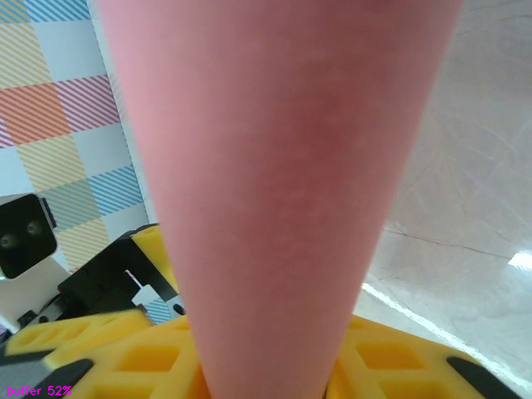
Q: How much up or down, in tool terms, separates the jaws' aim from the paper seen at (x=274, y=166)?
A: Up by 0.058 meters.
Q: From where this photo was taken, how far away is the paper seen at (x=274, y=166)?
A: Approx. 0.040 meters.
